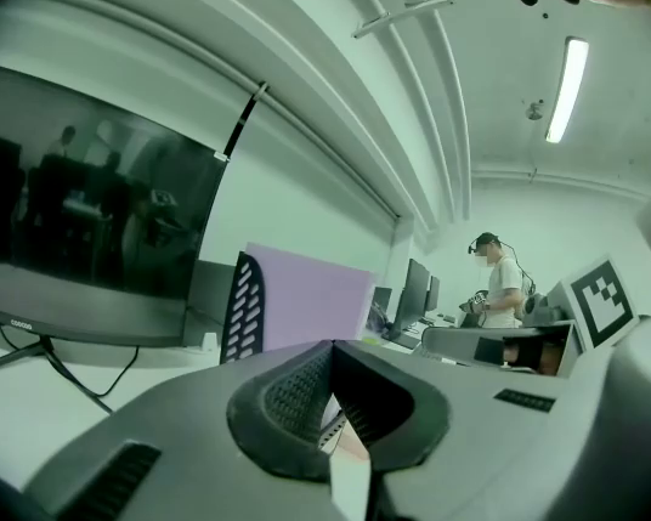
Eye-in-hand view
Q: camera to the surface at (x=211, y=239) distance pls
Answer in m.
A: Its depth is about 0.663 metres.
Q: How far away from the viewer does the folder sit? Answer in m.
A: It's about 0.239 metres away.
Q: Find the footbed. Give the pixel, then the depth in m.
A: I can't find the footbed in this picture.
